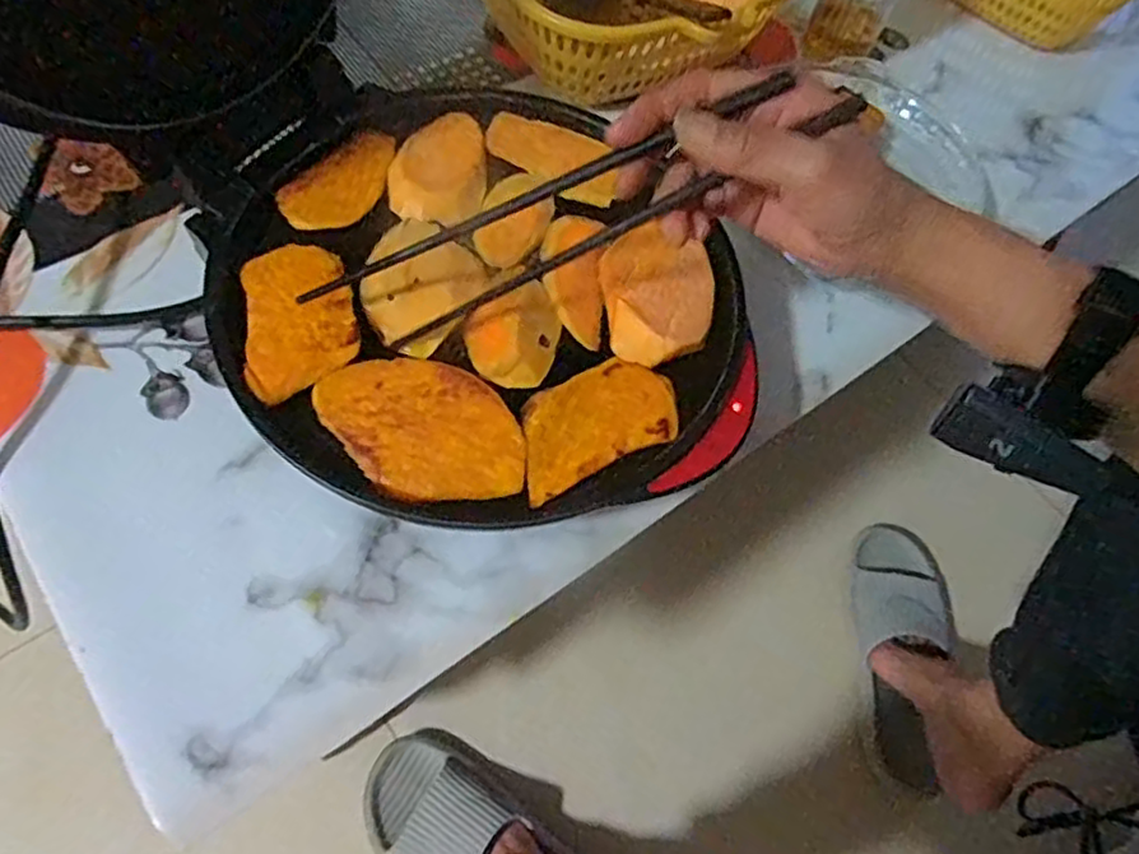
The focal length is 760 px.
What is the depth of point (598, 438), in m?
0.38
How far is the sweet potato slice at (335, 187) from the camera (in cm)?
43.1
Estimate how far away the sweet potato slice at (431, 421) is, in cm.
36.7
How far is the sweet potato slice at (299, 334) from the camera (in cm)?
38.0
